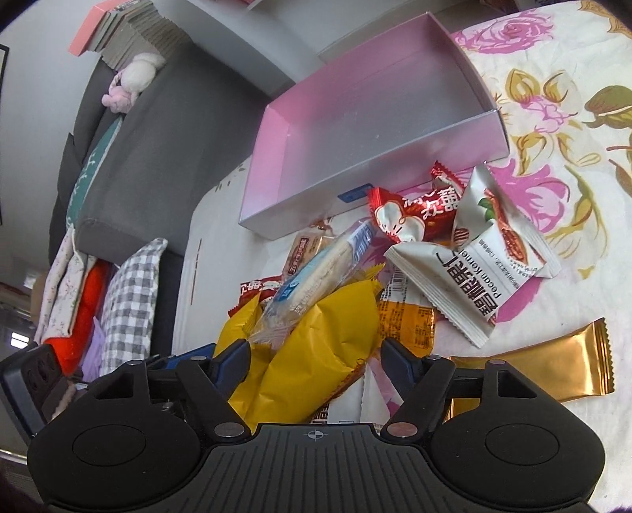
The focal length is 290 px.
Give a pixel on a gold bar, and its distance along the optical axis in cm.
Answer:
(553, 363), 11.1 cm

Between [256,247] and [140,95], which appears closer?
[256,247]

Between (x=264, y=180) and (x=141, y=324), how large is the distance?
31.8 cm

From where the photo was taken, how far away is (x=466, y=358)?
14.7 centimetres

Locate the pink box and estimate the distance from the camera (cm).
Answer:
[268, 158], 33.5 cm

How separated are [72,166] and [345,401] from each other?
1.514 meters

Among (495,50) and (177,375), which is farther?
(495,50)

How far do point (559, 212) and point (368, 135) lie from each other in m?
0.191

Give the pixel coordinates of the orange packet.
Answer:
[407,315]

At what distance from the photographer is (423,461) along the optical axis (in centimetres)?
4.5

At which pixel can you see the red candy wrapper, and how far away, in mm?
(410, 213), 169 mm

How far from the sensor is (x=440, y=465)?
0.043 m

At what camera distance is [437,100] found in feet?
0.722

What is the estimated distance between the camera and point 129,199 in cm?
49.6

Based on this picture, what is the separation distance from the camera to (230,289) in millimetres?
341

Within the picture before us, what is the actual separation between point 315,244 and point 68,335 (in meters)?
0.562

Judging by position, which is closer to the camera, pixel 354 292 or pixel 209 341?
pixel 354 292

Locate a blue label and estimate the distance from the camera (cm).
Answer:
(355, 194), 22.7 cm

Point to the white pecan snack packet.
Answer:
(470, 272)

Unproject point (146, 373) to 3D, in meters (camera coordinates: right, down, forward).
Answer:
(-0.052, 0.031, 0.076)

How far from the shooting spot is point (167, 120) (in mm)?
602

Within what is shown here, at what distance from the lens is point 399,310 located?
182 mm

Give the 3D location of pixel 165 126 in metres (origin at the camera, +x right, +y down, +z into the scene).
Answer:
(-0.373, -0.363, 0.595)
